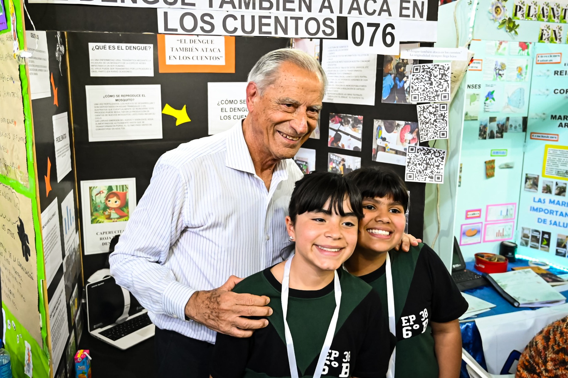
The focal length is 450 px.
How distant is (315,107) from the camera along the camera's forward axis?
4.66ft

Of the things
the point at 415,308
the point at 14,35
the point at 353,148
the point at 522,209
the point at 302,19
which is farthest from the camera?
the point at 522,209

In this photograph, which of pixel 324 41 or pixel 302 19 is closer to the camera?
pixel 302 19

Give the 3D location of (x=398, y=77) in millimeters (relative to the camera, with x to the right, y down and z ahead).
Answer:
(486, -478, 1983)

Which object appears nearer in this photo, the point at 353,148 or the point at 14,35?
the point at 14,35

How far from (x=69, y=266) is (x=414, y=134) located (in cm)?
158

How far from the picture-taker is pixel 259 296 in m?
1.18

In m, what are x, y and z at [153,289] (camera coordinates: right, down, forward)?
(-0.37, 0.29, 1.26)

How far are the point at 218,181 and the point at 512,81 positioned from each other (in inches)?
103

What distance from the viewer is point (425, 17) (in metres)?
1.99

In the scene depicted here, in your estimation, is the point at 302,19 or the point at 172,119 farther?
the point at 172,119

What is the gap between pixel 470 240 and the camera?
3.30 metres

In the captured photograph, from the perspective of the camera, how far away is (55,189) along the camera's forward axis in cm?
158

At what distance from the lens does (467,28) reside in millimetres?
2001

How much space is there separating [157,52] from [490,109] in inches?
88.8

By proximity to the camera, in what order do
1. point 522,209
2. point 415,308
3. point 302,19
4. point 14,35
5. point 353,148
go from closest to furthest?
point 14,35
point 415,308
point 302,19
point 353,148
point 522,209

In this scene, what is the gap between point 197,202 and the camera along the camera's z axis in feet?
4.47

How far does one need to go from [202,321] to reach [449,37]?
1662mm

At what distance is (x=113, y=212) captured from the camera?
234 centimetres

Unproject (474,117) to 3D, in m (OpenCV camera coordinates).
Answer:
(1.27, -0.48, 3.15)

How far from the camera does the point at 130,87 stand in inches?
87.8

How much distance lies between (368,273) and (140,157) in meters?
1.42

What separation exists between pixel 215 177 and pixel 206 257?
254 mm
